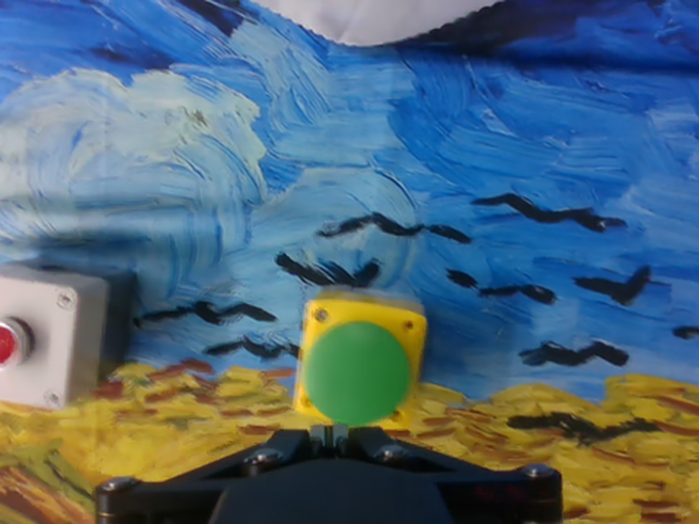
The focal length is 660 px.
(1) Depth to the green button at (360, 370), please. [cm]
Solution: Around 36.3 centimetres.
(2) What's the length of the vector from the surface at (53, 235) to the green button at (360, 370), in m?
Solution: Best guess: 0.240 metres.
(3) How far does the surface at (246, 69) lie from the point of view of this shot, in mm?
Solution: The surface at (246, 69) sits about 431 millimetres away.
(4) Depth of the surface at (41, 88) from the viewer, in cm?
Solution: The camera is 44.0 centimetres from the surface at (41, 88).
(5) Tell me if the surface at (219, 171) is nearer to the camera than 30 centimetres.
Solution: No.
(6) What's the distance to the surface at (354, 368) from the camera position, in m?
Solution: 0.363 metres or so.
